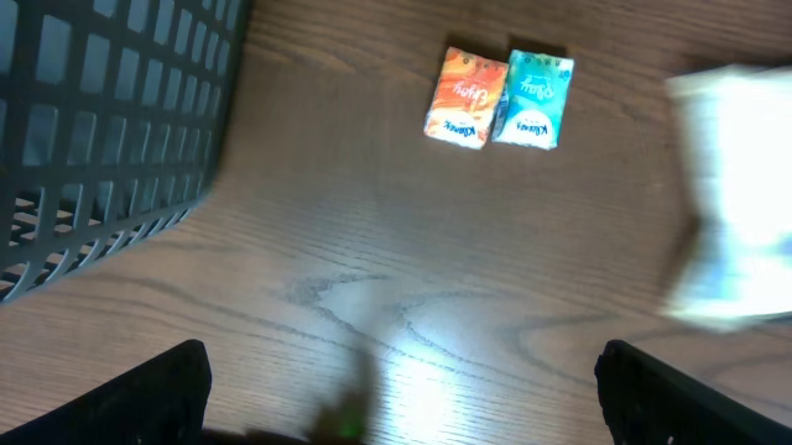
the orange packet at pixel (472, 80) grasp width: 5.0 centimetres.
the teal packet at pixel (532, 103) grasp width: 5.0 centimetres.
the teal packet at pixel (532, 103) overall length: 7.3 centimetres.
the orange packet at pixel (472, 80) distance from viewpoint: 33.0 centimetres.
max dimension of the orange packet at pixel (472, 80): 7.2 centimetres.
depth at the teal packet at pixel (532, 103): 32.5 centimetres.
